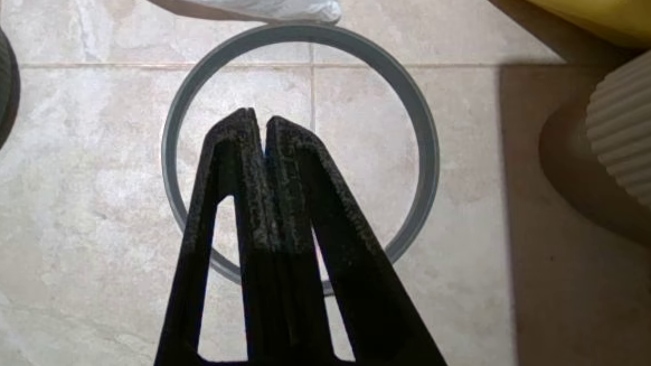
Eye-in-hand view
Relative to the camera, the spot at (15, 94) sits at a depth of 64.0 cm.
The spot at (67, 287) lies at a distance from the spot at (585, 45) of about 54.0 cm.
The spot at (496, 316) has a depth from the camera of 68.4 cm.
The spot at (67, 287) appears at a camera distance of 62.5 cm.
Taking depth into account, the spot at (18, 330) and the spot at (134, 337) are 10.6 cm apart.
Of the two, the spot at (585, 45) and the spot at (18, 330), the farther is the spot at (585, 45).
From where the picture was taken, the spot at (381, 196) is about 68.2 cm away.
